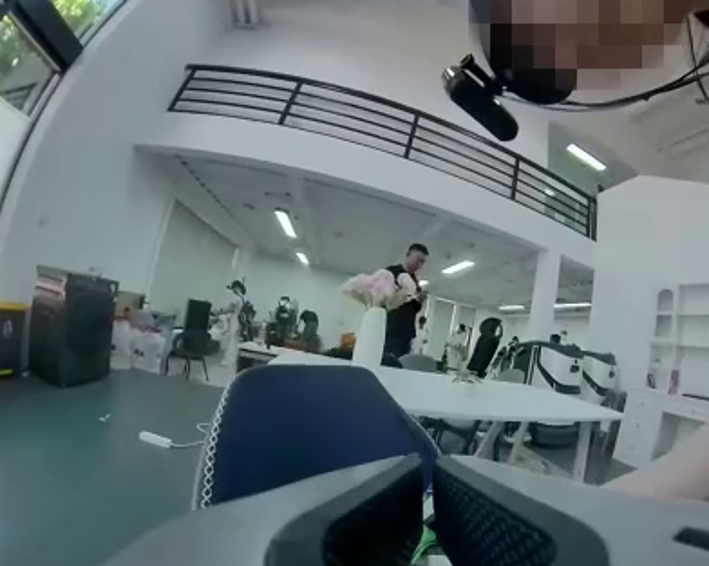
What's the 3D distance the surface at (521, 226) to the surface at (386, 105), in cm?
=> 223.3 cm
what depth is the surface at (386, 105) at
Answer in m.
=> 3.134 m
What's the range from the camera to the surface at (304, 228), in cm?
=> 515.0 cm
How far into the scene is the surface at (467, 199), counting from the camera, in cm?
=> 292.8 cm
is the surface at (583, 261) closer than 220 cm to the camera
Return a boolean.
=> false
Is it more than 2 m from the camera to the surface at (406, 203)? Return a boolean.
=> true
